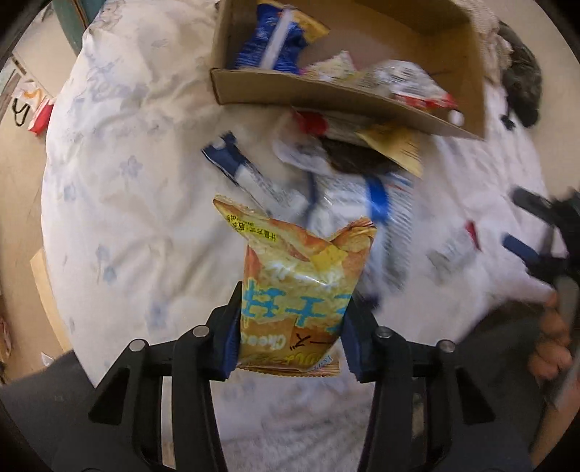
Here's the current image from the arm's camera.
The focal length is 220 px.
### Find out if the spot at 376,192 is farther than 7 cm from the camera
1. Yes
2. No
1.

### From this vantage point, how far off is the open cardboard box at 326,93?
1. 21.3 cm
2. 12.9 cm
2.

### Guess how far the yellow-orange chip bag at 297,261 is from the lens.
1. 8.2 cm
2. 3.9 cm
1.

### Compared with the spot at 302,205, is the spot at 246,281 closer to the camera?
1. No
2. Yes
2.

